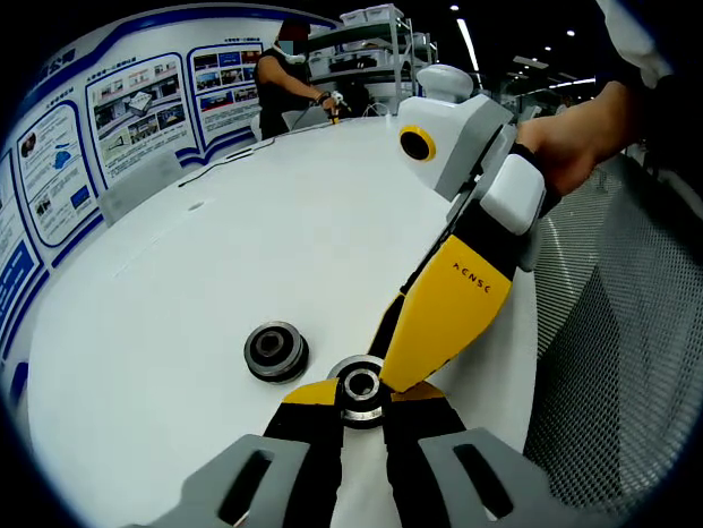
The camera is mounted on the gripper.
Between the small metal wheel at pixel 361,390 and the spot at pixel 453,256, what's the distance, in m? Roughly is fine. 0.09 m
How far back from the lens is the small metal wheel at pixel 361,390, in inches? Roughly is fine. 5 in
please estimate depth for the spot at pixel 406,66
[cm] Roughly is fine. 203 cm
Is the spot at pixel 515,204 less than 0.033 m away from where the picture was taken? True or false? false
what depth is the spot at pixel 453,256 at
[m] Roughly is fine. 0.07 m
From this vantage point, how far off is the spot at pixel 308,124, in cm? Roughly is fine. 145 cm
